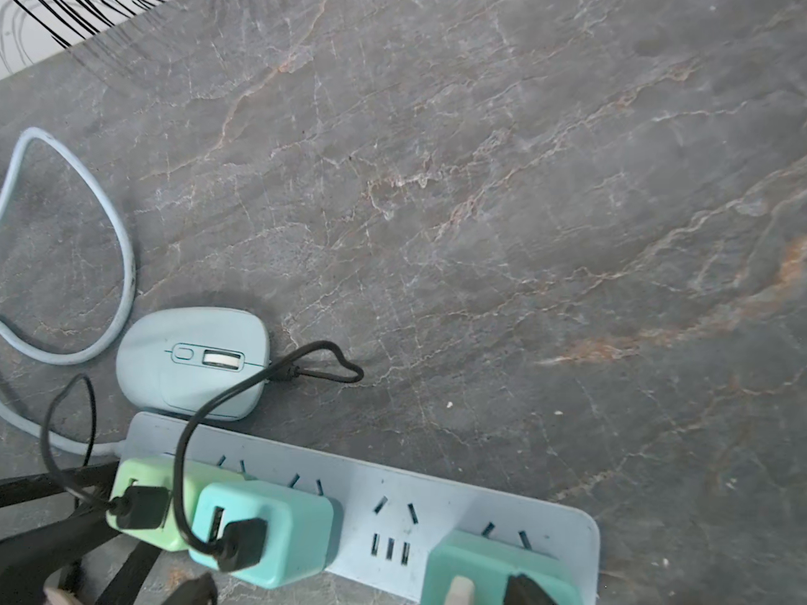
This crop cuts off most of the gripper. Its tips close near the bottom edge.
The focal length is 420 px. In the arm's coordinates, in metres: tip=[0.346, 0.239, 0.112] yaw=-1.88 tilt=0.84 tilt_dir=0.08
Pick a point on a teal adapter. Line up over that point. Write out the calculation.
Teal adapter: pixel (298, 513)
Going straight down, the gripper lands at: (435, 556)
Offset right in the image ≈ -0.037 m
Offset up in the image ≈ 0.015 m
Image right, in the arm's axes = (cos(yaw), sin(yaw)) = (cos(-1.88), sin(-1.88)) = (-0.304, -0.953)
Image up, in the arm's axes = (-sin(yaw), cos(yaw)) = (0.953, -0.304)
Move = offset right × image right + offset up × image up = -0.037 × (-0.304, -0.953) + 0.015 × (0.953, -0.304) = (0.026, 0.031) m
Target = tip + move = (0.346, 0.239) + (0.026, 0.031) = (0.372, 0.270) m
Length of the move = √(0.026² + 0.031²) = 0.040 m
Lined up before moving (within 0.02 m)? 0.040 ≥ 0.02, so no
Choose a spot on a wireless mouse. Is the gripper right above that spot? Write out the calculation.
Wireless mouse: pixel (187, 350)
Going straight down, the gripper lands at: (435, 556)
Offset right in the image ≈ -0.126 m
Offset up in the image ≈ 0.088 m
Image right, in the arm's axes = (cos(yaw), sin(yaw)) = (cos(-1.88), sin(-1.88)) = (-0.304, -0.953)
Image up, in the arm's axes = (-sin(yaw), cos(yaw)) = (0.953, -0.304)
Move = offset right × image right + offset up × image up = -0.126 × (-0.304, -0.953) + 0.088 × (0.953, -0.304) = (0.122, 0.093) m
Target = tip + move = (0.346, 0.239) + (0.122, 0.093) = (0.468, 0.332) m
Length of the move = √(0.122² + 0.093²) = 0.153 m
Lined up (within 0.02 m)? 0.153 ≥ 0.02, so no
